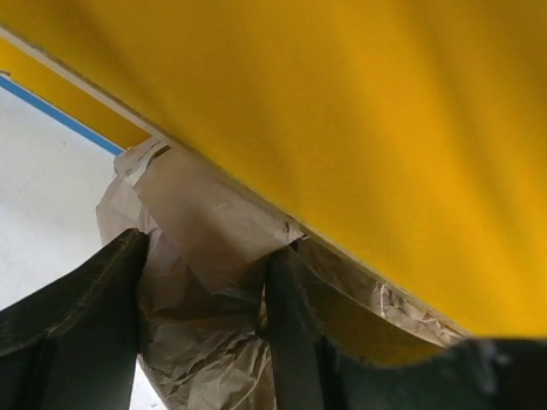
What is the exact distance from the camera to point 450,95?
12.0 cm

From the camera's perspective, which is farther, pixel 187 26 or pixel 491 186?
pixel 491 186

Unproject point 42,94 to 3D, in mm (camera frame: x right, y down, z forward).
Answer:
(-92, -44, 191)

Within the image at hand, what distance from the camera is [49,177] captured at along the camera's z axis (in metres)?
0.331

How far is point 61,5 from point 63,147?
0.933 feet

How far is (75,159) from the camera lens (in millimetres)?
338

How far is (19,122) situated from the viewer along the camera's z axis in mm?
313

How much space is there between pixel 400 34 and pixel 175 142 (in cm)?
5.4

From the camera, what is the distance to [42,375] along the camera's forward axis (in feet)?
0.202

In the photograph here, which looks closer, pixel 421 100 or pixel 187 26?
pixel 187 26

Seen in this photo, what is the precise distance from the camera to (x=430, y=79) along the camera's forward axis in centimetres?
11.6

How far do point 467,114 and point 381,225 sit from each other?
35 mm

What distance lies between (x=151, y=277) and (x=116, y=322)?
2.4 cm

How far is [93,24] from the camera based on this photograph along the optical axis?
0.243ft

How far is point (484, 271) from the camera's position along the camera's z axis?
141 mm

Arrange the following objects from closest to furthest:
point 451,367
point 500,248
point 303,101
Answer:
point 451,367
point 303,101
point 500,248

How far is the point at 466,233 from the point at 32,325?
104 mm

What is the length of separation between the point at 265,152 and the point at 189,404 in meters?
0.074

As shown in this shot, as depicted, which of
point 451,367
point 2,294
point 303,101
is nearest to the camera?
point 451,367

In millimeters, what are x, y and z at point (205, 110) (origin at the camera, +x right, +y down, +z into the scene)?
(-12, -17, 87)

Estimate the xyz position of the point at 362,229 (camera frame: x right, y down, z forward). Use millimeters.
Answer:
(19, 5, 114)

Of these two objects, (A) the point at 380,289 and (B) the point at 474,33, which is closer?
(B) the point at 474,33

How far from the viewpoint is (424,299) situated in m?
0.130
